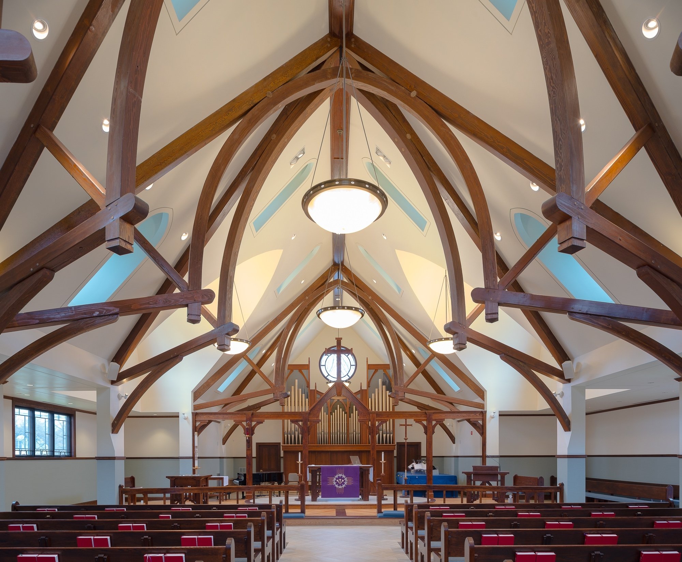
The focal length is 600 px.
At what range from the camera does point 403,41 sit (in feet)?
28.2

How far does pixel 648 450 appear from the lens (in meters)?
16.1

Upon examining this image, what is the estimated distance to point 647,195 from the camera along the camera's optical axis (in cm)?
753

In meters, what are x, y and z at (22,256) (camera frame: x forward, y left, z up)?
(7.22, 3.83, 0.29)

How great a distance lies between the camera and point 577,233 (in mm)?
6098

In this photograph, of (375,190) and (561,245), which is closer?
(561,245)

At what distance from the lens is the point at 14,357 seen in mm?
9375

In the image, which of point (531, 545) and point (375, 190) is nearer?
point (531, 545)

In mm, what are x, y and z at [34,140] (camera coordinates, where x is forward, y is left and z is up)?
(6625, 3381, 1545)

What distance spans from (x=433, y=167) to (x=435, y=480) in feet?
46.2

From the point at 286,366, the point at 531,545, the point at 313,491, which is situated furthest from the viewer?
the point at 286,366

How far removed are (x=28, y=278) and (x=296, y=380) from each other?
56.3 ft

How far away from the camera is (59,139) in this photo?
698 centimetres

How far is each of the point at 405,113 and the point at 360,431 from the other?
14798 mm

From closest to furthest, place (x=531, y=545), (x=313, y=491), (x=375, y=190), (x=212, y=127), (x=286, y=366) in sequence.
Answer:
(x=531, y=545), (x=375, y=190), (x=212, y=127), (x=313, y=491), (x=286, y=366)

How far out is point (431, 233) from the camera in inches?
505

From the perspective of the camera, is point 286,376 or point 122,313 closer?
point 122,313

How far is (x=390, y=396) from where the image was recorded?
2067 centimetres

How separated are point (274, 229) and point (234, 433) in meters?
12.5

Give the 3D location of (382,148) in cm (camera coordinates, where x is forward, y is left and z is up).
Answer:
(1161, -80, 256)

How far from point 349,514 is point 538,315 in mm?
6802

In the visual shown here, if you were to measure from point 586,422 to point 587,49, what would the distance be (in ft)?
54.3

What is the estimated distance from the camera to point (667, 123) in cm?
675
